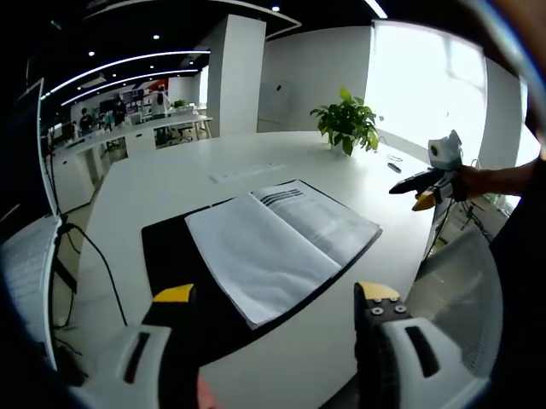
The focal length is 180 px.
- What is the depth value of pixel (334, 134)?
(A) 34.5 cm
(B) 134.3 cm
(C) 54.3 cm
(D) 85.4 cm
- D
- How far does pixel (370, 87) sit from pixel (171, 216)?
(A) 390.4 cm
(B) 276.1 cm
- B
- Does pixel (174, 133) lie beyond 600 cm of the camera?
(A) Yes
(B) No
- B
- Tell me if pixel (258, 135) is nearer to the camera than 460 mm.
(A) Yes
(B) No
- B
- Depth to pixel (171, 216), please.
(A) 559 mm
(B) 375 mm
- B
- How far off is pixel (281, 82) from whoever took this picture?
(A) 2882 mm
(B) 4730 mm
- A
